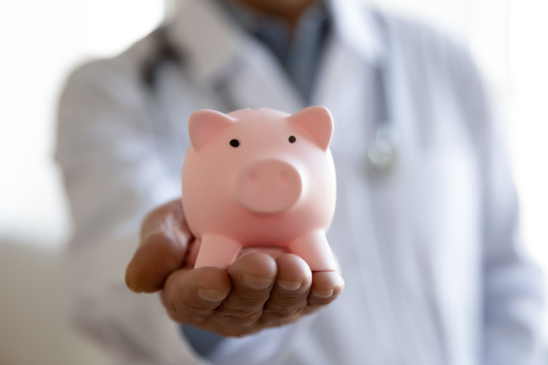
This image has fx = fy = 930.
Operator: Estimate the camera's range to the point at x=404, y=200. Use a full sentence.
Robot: The z-distance from the camera to the point at x=404, y=200 is 91.4 cm.
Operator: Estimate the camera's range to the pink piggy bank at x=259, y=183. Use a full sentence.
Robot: The z-distance from the camera to the pink piggy bank at x=259, y=183 is 52.8 cm.
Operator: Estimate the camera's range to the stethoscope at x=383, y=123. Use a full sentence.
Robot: The z-distance from the camera to the stethoscope at x=383, y=123 is 90.1 cm.
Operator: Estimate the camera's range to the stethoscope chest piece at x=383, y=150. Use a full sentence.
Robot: The z-distance from the camera to the stethoscope chest piece at x=383, y=150 is 87.9 cm.
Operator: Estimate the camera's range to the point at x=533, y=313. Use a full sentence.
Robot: The z-distance from the camera to the point at x=533, y=313 is 96.6 cm.
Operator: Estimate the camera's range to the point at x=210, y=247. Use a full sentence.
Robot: The z-distance from the camera to the point at x=210, y=247 is 53.5 cm.
